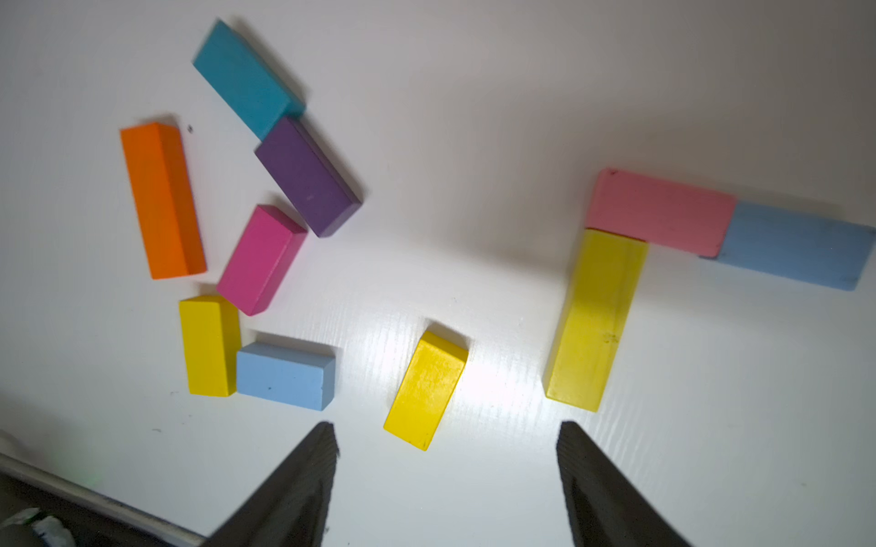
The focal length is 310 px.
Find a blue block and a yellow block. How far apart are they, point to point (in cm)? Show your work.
Blue block: pixel (244, 82), depth ≈ 17.7 cm
Yellow block: pixel (612, 255), depth ≈ 15.8 cm
Difference in the image plane ≈ 22.3 cm
Depth difference = 17.7 - 15.8 = 1.9 cm
Distance = sqrt(difference in the image plane^2 + depth difference^2) = sqrt(22.3^2 + 1.9^2) = 22.4 cm
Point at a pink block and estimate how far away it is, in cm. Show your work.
Position in the image: (272, 238)
Edge pixels: (235, 305), (284, 214)
Size in the image = sqrt((284 - 235)^2 + (305 - 214)^2) = 103 px
Real size ≈ 6.3 cm
Depth = focal length * real size / size in the image = 310 * 6.3 / 103 = 19.0 cm
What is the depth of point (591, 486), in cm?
7.7
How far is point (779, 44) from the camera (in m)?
0.150
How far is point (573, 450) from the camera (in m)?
0.089
